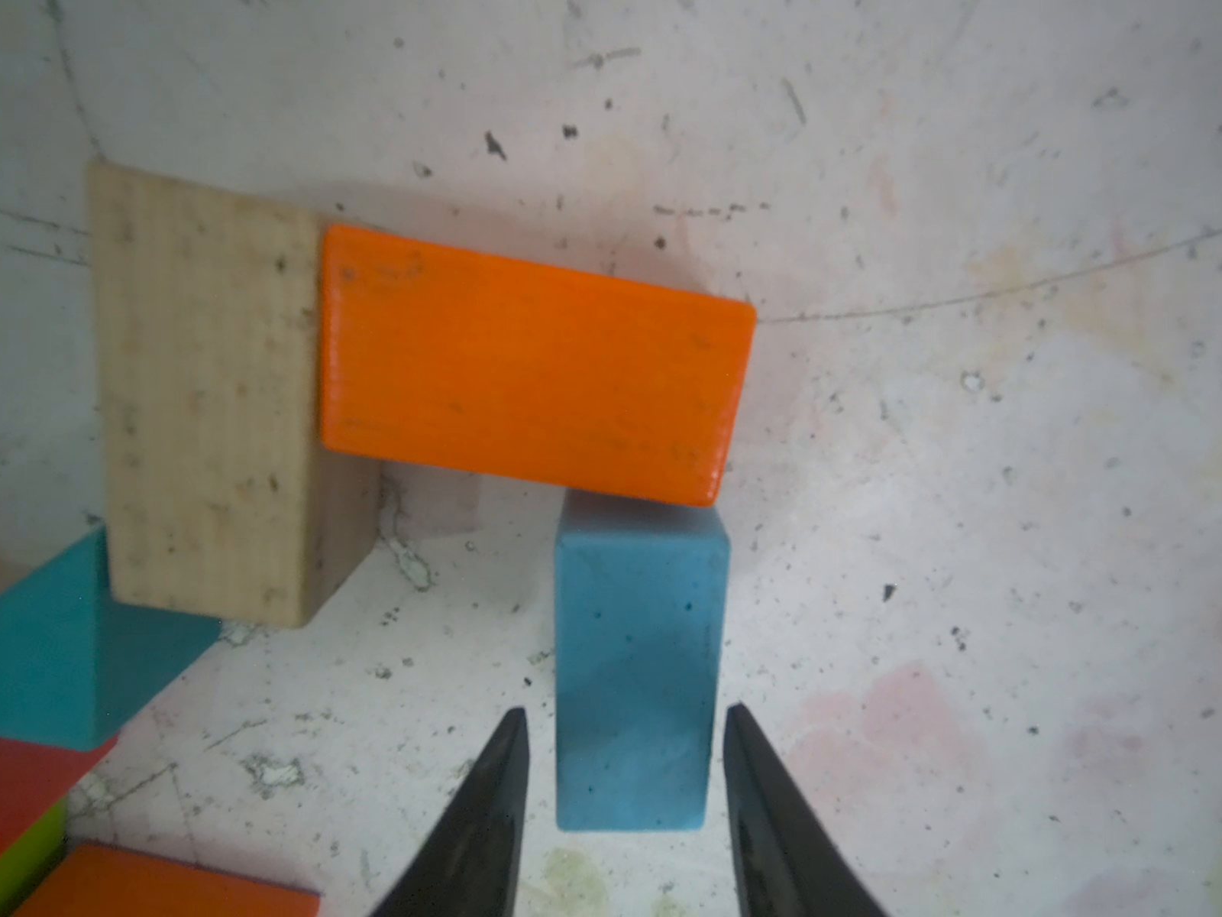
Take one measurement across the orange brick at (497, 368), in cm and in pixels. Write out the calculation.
True size ~ 5.9 cm
Opposite edges: (321, 334), (735, 414)
Size in pixels = sqrt((735 - 321)**2 + (414 - 334)**2) = 422 px
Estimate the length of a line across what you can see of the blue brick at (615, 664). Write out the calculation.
True size ~ 2.8 cm
Opposite edges: (555, 659), (718, 673)
Size in pixels = sqrt((718 - 555)**2 + (673 - 659)**2) = 164 px
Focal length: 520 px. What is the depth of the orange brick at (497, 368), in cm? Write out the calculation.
Distance = focal length * true size / size in pixels = 520 * 5.9 / 422 = 7.3 cm
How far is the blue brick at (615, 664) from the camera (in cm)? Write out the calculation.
Distance = focal length * true size / size in pixels = 520 * 2.8 / 164 = 8.9 cm
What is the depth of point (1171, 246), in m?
0.10
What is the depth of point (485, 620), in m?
0.12
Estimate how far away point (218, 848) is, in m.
0.13
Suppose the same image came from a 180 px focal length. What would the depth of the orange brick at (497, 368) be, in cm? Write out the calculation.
Distance = focal length * true size / size in pixels = 180 * 5.9 / 422 = 2.5 cm
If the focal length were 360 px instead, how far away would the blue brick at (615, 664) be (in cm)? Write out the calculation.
Distance = focal length * true size / size in pixels = 360 * 2.8 / 164 = 6.1 cm
